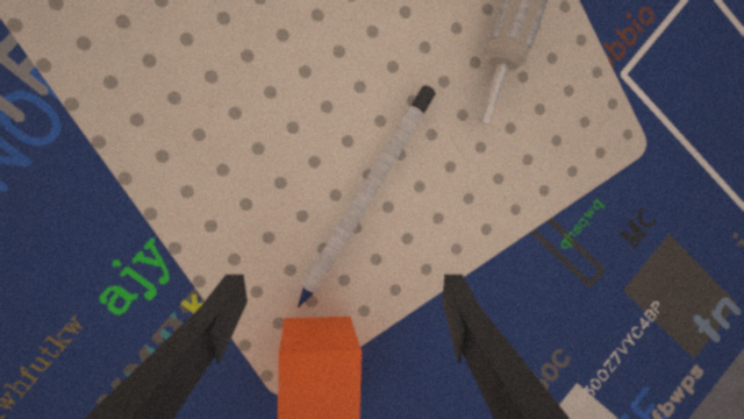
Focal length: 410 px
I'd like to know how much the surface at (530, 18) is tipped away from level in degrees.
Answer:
7°
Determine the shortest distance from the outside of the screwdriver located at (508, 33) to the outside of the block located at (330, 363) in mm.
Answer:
132 millimeters
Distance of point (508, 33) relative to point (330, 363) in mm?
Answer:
191 millimeters
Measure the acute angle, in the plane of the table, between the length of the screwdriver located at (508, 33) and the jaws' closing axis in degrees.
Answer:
71°
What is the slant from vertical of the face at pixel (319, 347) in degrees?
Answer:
2°
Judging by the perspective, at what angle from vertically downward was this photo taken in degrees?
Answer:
10°
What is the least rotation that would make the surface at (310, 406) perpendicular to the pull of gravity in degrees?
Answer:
0°
